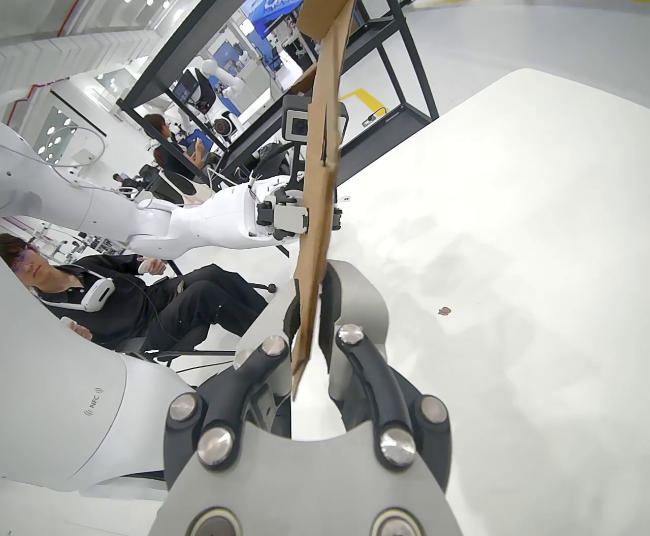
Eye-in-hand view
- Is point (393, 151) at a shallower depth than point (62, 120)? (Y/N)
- Y
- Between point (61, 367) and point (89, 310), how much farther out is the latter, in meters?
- 0.557 m
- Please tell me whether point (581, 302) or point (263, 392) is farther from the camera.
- Point (581, 302)
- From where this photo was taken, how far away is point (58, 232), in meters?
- 2.687 m
